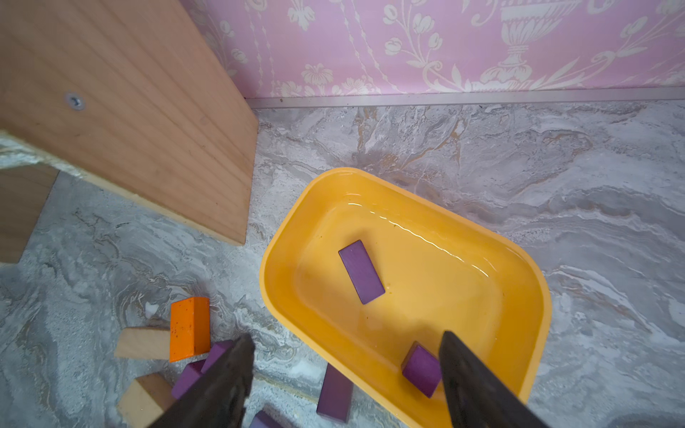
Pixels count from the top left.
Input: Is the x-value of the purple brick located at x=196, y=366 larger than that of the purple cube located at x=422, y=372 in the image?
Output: No.
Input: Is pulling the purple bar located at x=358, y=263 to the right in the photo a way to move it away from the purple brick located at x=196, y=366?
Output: Yes.
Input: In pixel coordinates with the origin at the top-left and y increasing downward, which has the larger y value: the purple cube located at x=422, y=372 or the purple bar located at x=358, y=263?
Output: The purple cube.
